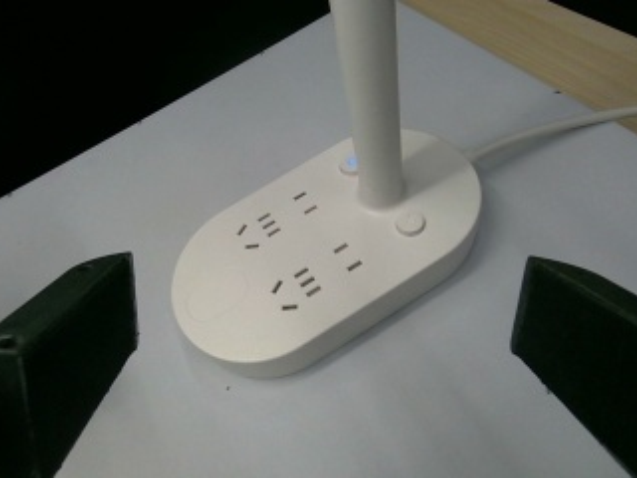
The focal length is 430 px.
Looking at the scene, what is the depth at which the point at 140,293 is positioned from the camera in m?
0.273

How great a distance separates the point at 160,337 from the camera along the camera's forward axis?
0.253m

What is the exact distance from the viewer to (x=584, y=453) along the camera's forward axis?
0.190 meters

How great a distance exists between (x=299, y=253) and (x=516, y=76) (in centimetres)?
21.2

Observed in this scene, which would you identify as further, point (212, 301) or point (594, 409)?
point (212, 301)

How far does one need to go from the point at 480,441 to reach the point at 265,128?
0.251m

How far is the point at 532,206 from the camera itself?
10.18 inches

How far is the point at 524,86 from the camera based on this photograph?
312 millimetres

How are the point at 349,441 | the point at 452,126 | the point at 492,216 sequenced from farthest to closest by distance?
the point at 452,126, the point at 492,216, the point at 349,441

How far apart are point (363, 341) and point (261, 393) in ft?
0.197

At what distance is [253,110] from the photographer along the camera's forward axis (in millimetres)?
351

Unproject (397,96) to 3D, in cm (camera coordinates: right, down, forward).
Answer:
(3.2, -6.0, 18.4)

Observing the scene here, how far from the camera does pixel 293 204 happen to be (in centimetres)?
25.0

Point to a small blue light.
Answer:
[351,162]

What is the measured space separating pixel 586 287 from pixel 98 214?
0.325 meters

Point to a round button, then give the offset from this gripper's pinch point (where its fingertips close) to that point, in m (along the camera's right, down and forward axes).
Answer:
(409, 222), offset (0.047, -0.015, 0.116)

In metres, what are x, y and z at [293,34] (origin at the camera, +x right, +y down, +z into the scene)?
(-0.024, -0.189, 0.399)

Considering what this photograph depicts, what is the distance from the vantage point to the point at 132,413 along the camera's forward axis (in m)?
0.230
